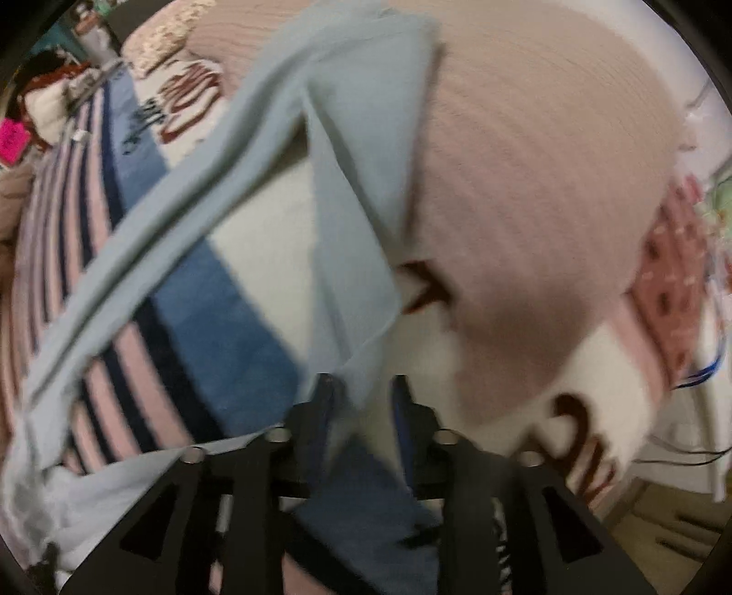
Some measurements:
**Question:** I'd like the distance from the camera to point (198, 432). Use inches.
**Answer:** About 5.8 inches from the camera.

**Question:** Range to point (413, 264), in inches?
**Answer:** Roughly 6.1 inches.

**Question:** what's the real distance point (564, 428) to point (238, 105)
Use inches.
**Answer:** About 12.4 inches apart.

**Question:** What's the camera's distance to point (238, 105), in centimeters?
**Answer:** 15.6 centimeters or so.

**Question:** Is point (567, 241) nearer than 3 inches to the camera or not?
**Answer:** no

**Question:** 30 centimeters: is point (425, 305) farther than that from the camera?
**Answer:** no

